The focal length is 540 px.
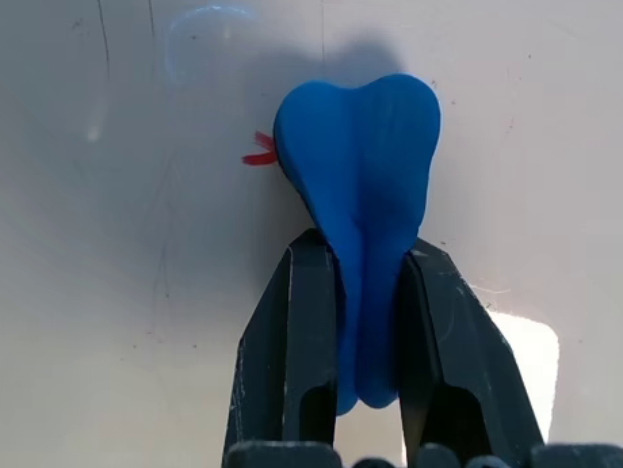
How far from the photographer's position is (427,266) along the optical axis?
0.11 metres

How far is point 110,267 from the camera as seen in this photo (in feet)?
0.47

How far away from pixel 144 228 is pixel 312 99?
6.1 cm

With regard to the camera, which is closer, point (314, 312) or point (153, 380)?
point (314, 312)

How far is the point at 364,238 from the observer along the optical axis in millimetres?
113

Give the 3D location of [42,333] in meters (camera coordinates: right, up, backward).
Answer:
(-0.073, -0.027, -0.146)

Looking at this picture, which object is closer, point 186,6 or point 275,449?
point 275,449

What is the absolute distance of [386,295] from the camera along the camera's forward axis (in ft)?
0.37

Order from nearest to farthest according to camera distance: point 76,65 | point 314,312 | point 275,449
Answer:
point 275,449 → point 314,312 → point 76,65

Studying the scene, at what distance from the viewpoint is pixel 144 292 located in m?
0.15

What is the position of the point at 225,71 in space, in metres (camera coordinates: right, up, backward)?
(-0.022, 0.041, -0.133)

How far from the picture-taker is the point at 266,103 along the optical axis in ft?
0.45

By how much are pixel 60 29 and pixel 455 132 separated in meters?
0.10

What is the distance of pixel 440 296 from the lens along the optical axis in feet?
0.32

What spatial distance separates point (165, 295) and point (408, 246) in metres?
0.07

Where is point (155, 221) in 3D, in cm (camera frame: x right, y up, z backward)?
(-4.2, 0.3, -14.3)

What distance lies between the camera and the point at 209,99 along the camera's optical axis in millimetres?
135

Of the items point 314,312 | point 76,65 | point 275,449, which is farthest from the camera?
point 76,65

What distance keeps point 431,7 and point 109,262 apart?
10.8 centimetres

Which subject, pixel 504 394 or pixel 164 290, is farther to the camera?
pixel 164 290

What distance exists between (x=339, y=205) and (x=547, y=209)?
8.1 centimetres

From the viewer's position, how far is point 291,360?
0.267 feet

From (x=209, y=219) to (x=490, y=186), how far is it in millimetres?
80
